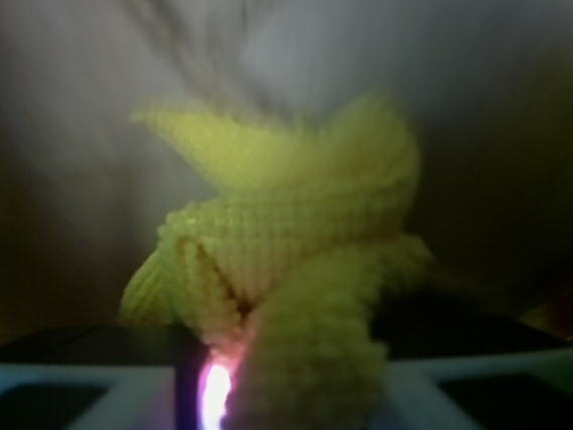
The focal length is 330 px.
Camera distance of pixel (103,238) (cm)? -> Its depth is about 8.0 cm.
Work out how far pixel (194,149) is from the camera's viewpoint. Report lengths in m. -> That's 0.070 m.
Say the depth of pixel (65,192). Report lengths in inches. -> The depth is 3.0 in.
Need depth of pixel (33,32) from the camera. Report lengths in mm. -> It's roughly 65 mm from the lens.
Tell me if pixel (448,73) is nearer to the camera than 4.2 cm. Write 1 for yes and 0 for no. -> 0
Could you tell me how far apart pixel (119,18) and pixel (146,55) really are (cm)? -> Best guess: 0.9 cm.
